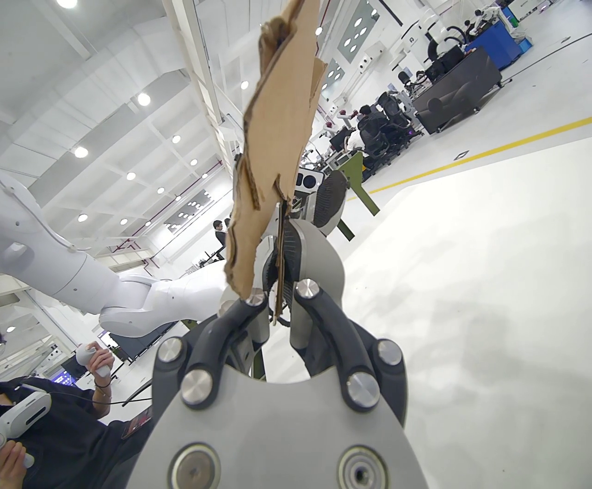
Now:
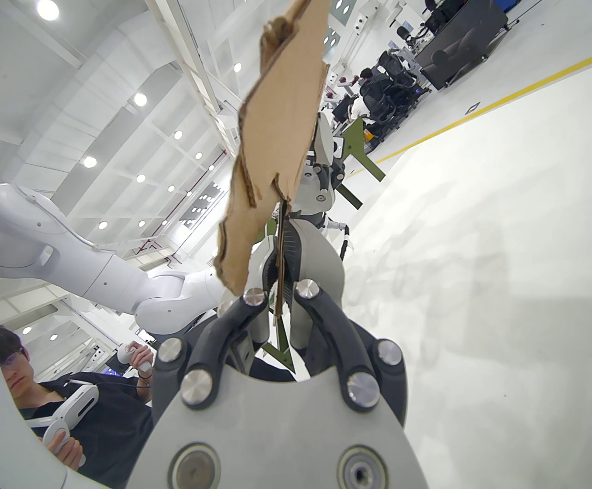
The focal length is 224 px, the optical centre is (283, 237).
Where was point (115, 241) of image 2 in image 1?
[92, 235]
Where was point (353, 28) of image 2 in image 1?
[357, 66]
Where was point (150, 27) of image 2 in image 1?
[166, 32]
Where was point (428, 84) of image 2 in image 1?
[420, 128]
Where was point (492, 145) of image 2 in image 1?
[488, 198]
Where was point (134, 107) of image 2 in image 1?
[136, 106]
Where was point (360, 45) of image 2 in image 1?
[362, 82]
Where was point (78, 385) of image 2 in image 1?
[31, 391]
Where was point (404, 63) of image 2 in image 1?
[401, 105]
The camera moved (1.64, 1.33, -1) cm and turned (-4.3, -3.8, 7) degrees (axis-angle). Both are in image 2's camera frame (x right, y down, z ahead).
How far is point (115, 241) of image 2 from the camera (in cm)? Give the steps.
Same point in image 1: (92, 235)
Lens distortion: small
With the camera's turn undone = (92, 235) rotated by (4.3, 3.8, -7) degrees = (116, 240)
Disparity in x = 116 - 115 = 1 px, too small to triangulate
Depth by eye ≈ 585.4 cm
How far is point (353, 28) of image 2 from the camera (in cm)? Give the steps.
Same point in image 1: (357, 66)
Lens distortion: too large to triangulate
Depth by eye ≈ 490.1 cm
